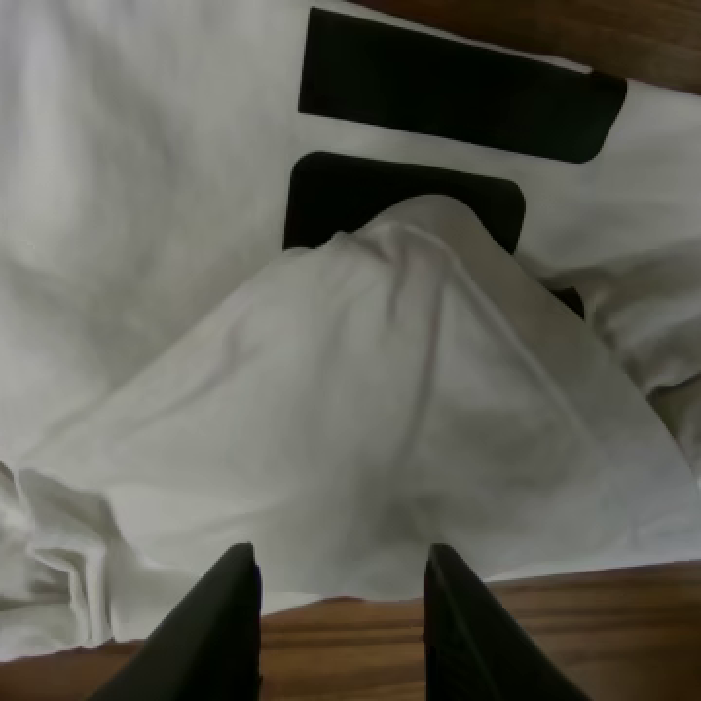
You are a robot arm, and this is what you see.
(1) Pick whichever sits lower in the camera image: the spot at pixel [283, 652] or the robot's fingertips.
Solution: The spot at pixel [283, 652]
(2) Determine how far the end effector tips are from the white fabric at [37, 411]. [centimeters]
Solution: About 10.4 centimeters
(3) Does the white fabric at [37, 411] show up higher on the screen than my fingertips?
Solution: Yes
